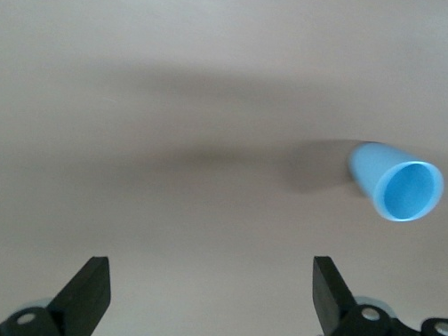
Operator: Side of the tapered matte blue cup at pixel 404,187 with respect to the end effector: left or right?
Robot: Right
Operator: How far does the arm still need to advance before the fingertips are even with the tapered matte blue cup at pixel 404,187?
Robot: 30.5 centimetres
